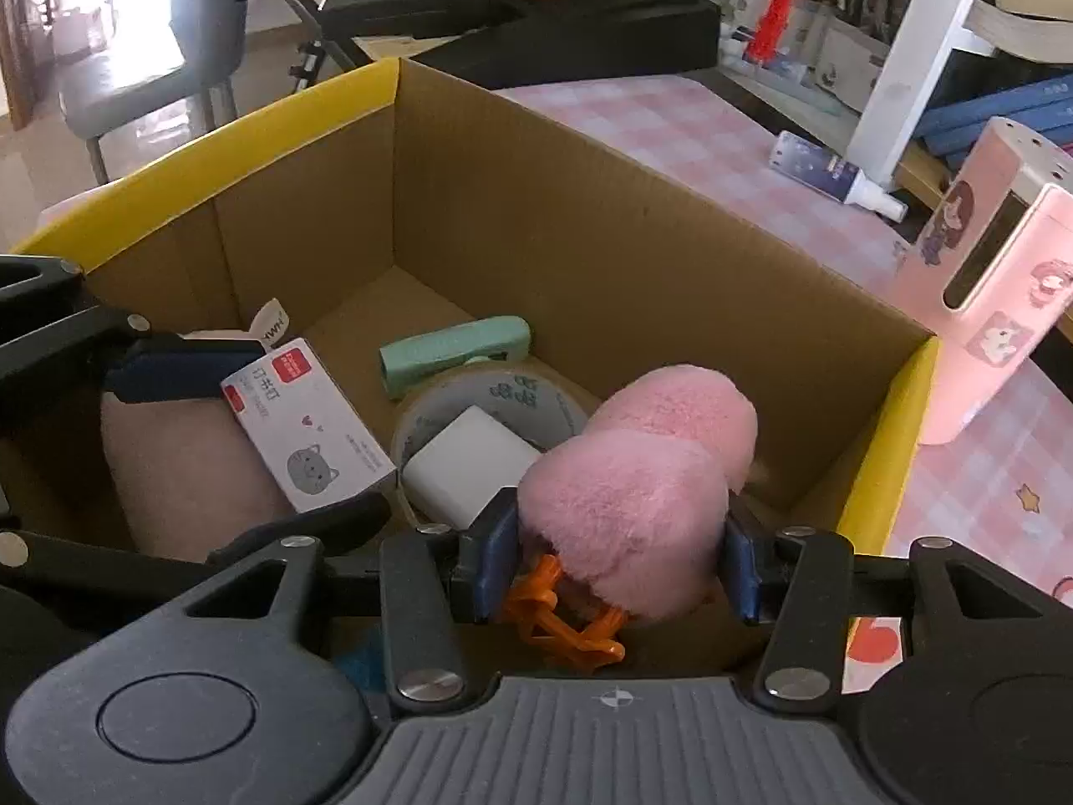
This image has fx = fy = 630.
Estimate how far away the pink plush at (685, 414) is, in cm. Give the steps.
Physical span ~ 3.6 cm
Edges: (622, 388), (755, 443)
Span in the image = sqrt((755 - 622)**2 + (443 - 388)**2) = 144 px
Depth = focal length * physical span / span in the image = 630 * 3.6 / 144 = 15.8 cm
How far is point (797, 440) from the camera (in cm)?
22.8
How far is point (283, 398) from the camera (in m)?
0.157
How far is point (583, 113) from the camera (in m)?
0.473
